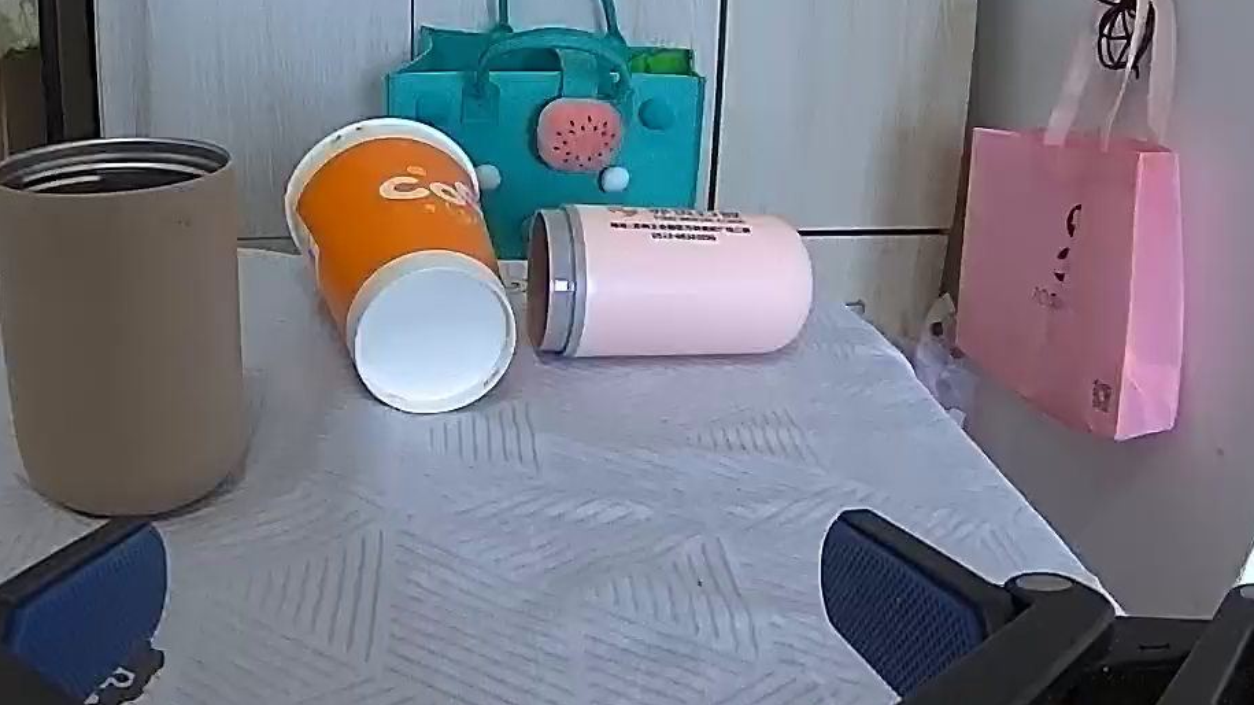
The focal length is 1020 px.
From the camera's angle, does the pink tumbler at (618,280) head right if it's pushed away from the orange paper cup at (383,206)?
yes
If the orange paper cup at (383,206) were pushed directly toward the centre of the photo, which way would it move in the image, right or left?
right
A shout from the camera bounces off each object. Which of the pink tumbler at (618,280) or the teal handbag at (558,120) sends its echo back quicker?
the pink tumbler
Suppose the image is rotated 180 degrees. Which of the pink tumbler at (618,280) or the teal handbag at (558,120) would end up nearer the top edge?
the pink tumbler
